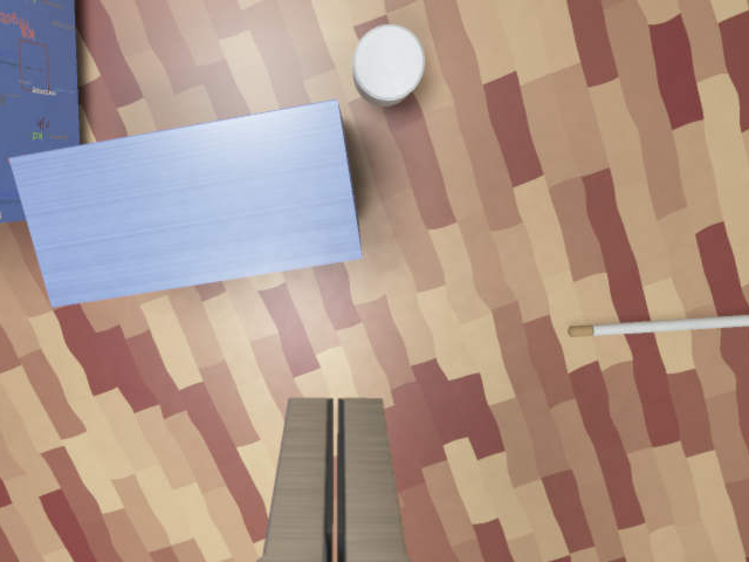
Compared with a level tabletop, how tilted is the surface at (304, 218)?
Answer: around 0 degrees
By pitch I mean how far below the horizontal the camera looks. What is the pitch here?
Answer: around 77 degrees
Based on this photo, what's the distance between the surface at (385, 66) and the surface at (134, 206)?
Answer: around 15 cm
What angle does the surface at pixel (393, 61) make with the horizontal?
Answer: around 0 degrees
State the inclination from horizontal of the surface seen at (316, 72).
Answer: around 0 degrees
